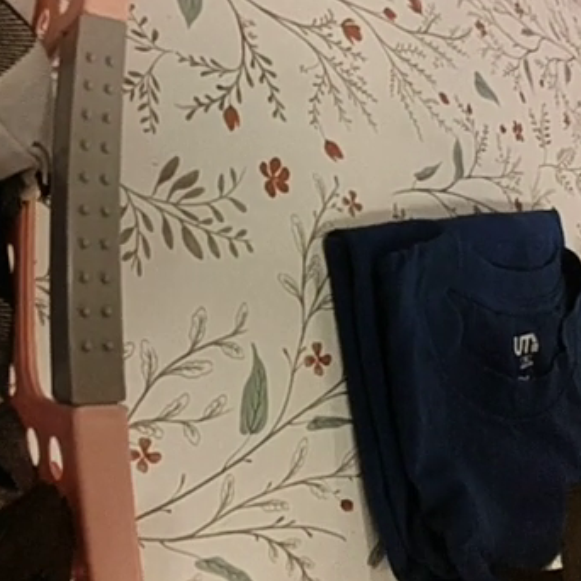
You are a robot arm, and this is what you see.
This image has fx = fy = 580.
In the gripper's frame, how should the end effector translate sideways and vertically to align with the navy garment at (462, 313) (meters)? Move 0.074 m to the right and 0.076 m down.
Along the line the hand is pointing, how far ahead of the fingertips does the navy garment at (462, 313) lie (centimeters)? That'd be 18.0 cm.
